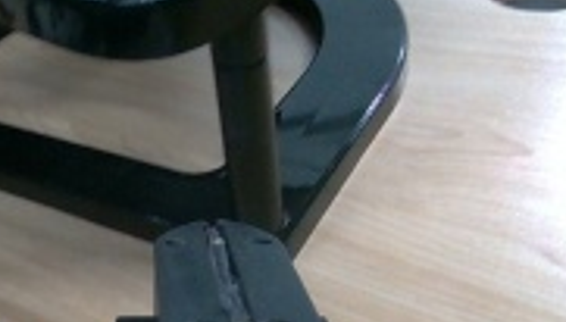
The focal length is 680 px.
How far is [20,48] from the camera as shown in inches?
14.71

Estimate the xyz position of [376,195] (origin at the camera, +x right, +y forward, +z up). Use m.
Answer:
(0.033, 0.259, -0.013)

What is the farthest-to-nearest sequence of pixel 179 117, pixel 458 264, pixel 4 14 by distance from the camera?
pixel 179 117 → pixel 458 264 → pixel 4 14

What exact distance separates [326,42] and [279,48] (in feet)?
0.106

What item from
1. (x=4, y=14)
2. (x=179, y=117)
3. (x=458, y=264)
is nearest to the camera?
(x=4, y=14)

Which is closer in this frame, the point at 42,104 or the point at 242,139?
the point at 242,139

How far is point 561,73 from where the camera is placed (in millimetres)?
314

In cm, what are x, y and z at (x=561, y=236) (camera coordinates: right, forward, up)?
(8.8, 23.9, -2.5)

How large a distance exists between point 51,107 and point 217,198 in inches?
4.96

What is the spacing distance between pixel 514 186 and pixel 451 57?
3.51 inches

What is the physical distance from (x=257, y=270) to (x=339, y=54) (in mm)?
234

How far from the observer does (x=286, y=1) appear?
15.13 inches

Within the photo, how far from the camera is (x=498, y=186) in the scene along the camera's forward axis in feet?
0.852

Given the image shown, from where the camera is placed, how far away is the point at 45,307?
22.2 centimetres

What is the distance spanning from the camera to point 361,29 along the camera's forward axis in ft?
1.085

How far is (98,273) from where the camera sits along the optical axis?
0.767 ft

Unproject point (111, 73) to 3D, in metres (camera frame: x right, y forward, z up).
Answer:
(-0.088, 0.344, 0.045)

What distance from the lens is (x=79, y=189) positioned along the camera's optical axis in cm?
25.5

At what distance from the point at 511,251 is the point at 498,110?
80 mm

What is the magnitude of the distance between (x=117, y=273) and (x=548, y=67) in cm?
20.3

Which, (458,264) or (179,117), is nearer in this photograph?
(458,264)

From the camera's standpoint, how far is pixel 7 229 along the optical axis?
255mm
